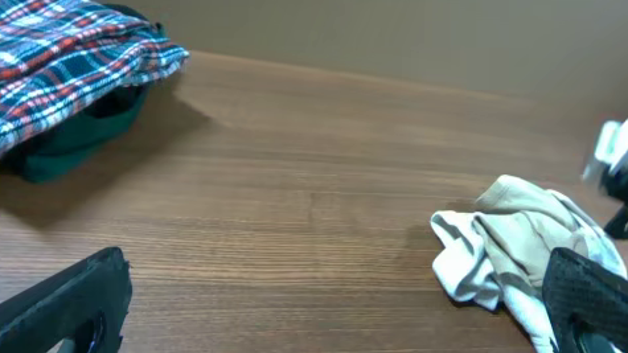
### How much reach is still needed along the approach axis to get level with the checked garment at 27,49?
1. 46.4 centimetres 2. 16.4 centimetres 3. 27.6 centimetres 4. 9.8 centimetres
3. 27.6 centimetres

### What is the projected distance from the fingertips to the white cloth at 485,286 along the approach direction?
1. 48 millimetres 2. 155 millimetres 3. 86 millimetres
2. 155 millimetres

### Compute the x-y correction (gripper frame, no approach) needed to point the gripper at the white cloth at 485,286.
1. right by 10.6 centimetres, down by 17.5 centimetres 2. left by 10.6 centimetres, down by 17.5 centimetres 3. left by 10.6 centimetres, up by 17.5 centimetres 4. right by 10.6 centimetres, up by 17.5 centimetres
1. right by 10.6 centimetres, down by 17.5 centimetres

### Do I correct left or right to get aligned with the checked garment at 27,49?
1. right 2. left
2. left

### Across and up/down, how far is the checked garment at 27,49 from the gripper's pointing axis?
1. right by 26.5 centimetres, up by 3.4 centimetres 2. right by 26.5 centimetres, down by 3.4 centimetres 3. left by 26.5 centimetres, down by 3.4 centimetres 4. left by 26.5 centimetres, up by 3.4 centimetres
3. left by 26.5 centimetres, down by 3.4 centimetres

